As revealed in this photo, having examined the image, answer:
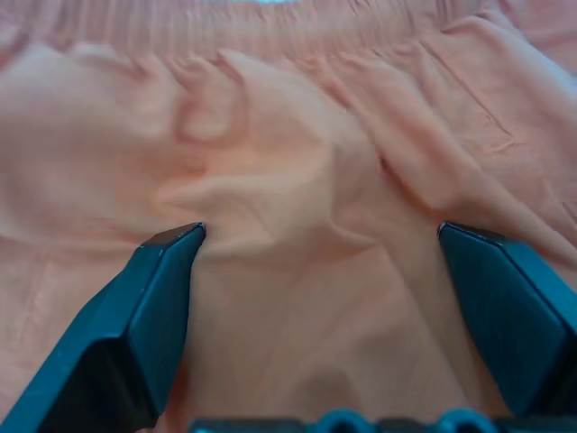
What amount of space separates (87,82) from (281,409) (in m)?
0.102

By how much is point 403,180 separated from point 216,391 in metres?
0.073

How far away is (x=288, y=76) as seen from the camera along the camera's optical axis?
0.110 metres

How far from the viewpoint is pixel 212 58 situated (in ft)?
0.379

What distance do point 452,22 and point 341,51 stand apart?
4.0 cm

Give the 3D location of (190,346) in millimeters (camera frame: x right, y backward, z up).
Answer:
(-23, -84, -31)

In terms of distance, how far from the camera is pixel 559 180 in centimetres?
9.7

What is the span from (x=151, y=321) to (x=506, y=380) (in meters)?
0.072

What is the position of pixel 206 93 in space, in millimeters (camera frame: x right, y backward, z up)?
(-25, -110, 39)

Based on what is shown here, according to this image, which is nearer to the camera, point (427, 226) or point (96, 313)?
point (96, 313)

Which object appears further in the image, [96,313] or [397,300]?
[397,300]

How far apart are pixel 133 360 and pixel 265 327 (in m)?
0.034

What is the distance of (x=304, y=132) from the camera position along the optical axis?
9.7 cm

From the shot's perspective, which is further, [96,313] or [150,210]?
[150,210]

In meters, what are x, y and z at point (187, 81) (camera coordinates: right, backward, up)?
(-0.032, -0.111, 0.043)

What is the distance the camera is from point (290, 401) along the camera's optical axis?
0.078 meters

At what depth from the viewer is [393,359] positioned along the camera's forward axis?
3.21 inches

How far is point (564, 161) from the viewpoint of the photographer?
98 millimetres

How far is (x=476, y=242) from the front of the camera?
0.082 meters

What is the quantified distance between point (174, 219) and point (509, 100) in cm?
10.5

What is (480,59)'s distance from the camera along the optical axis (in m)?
0.112
